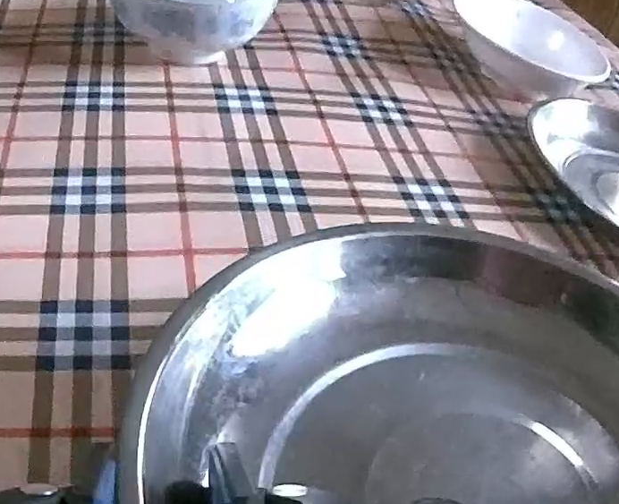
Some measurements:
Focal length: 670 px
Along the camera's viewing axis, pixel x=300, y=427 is 19 centimeters out.
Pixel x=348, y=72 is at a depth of 51 centimeters.
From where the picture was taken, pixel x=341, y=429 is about 19 centimeters away.
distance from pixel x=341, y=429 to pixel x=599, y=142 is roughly 42 centimeters
